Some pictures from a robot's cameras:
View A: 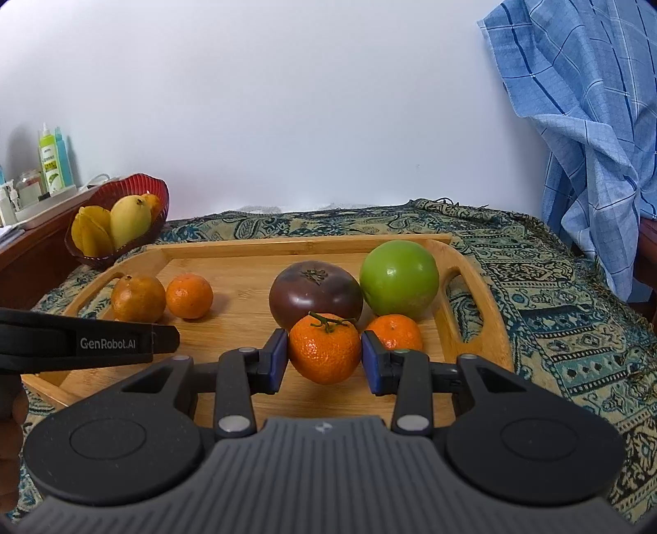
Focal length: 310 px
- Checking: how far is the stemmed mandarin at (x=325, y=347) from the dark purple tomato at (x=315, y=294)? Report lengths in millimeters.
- roughly 70 mm
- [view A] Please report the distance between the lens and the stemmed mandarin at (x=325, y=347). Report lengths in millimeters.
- Close to 128 mm.
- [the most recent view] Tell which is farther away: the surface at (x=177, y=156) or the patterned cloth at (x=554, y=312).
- My answer is the surface at (x=177, y=156).
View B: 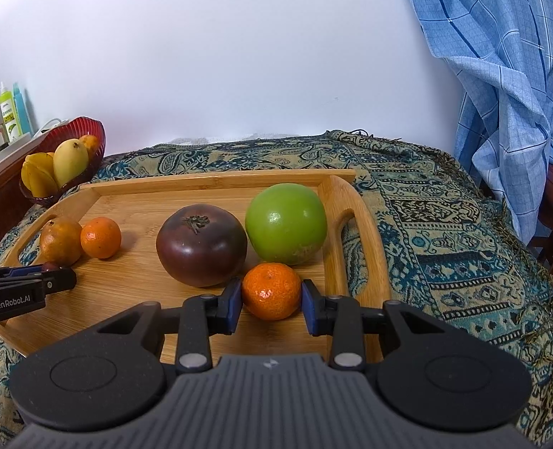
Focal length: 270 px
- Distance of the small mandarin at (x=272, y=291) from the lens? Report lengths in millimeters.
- Depth: 146 mm.
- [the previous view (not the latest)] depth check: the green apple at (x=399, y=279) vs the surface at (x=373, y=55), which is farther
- The surface at (x=373, y=55) is more distant.
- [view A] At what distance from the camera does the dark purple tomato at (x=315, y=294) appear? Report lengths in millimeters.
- It's about 197 mm away.
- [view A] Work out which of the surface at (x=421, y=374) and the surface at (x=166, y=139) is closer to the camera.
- The surface at (x=421, y=374) is nearer.
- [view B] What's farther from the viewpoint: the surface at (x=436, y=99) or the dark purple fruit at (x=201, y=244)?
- It would be the surface at (x=436, y=99).
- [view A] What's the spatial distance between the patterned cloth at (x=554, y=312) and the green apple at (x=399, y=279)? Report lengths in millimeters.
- I get 163 mm.
